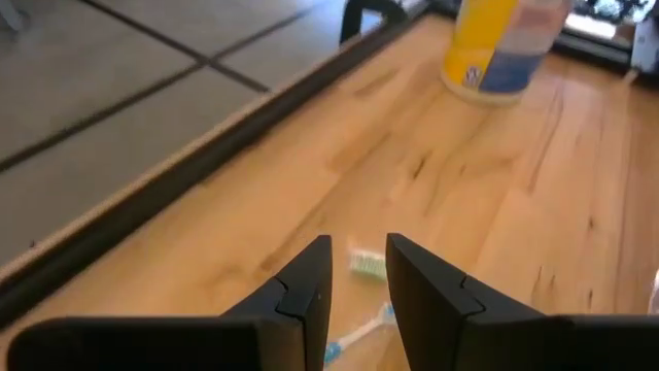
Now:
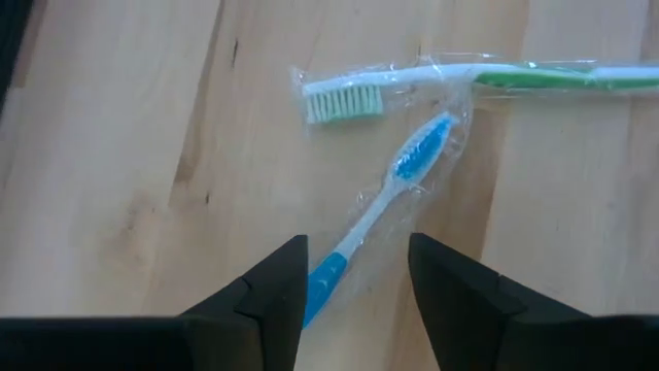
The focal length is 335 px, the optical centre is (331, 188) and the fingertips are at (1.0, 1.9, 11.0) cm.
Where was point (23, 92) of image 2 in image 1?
[205, 189]
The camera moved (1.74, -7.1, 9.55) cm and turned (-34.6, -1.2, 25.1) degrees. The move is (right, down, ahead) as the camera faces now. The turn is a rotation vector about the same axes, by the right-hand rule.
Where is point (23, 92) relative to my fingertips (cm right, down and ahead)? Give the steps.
Same point in image 1: (205, 189)
Lens distortion: small
With the camera's turn undone = (205, 189) rotated by (34.6, 1.2, -25.1) degrees = (161, 35)
Parallax in x = 161 − 23 = 138 px
Pixels from centre = 161 − 331 = -170 px
Depth = (focal length × move right − pixels from centre × move ahead) / parallax = (335 × 1.74 − (-170) × 9.55) / 138 = (582.9 − (-1623.5)) / 138 = 2206.4 / 138 = 16.0 cm
Right of the camera ≈ -14.9 cm
Down from the camera ≈ -4.6 cm
From the fingertips = (right, down, depth) − fingertips = (-14.9, -4.6, 16.0) − (1.0, 1.9, 11.0) = (-15.9, -6.5, 5.0) cm
Between the fingers? no
